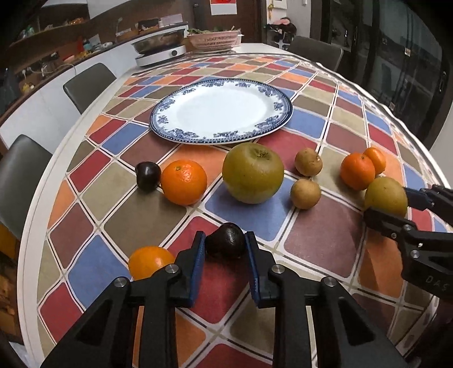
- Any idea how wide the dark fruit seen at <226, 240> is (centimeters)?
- About 3 centimeters.
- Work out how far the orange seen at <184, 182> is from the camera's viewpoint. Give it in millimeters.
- 134 millimeters, roughly.
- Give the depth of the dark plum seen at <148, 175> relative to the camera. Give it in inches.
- Close to 6 inches.
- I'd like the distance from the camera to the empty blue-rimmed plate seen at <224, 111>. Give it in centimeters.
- Somewhere near 24 centimeters.
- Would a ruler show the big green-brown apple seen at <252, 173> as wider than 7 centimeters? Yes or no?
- no
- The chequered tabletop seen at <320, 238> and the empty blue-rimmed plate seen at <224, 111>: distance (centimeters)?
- ~21 centimeters
